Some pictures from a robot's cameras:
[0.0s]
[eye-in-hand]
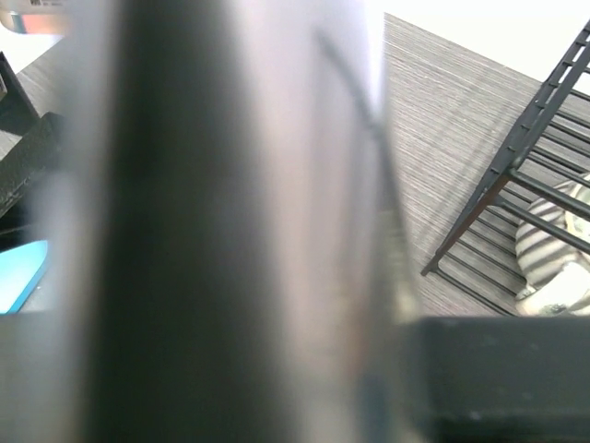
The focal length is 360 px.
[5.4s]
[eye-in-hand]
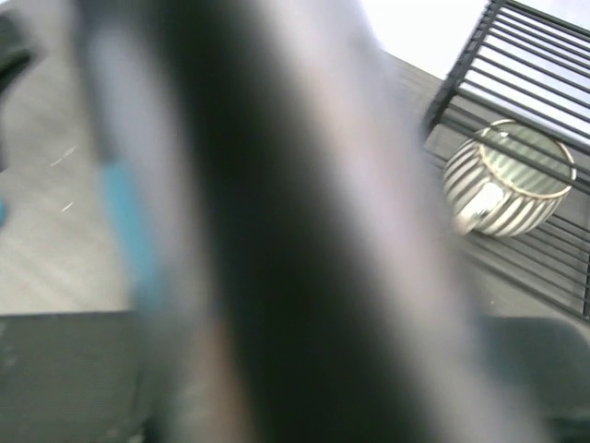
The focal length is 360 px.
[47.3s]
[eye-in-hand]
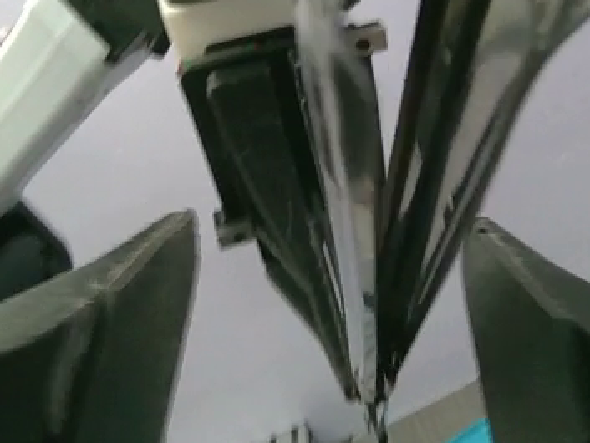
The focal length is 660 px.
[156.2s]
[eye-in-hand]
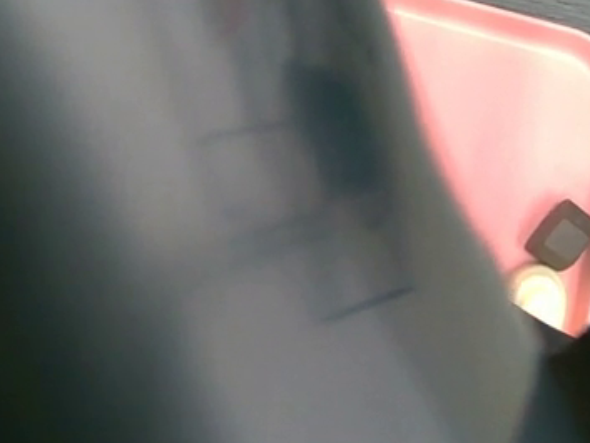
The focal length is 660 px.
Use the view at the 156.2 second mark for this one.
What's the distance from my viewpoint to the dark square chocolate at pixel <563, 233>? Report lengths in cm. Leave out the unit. 25.2
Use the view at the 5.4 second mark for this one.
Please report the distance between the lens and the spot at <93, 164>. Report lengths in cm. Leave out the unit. 35.7
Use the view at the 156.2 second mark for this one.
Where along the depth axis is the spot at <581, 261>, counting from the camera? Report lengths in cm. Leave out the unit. 26.4
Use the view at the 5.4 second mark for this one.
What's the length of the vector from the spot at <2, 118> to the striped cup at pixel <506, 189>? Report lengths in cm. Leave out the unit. 48.8
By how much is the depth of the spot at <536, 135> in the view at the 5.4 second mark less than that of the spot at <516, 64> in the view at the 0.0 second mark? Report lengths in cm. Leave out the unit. 5.9
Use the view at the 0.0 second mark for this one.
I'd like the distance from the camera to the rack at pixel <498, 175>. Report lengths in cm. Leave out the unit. 16.4
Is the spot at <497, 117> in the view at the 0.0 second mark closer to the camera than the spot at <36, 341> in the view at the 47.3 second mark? No
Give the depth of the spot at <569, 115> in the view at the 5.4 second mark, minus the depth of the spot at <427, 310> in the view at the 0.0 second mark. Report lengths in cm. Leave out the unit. 14.6
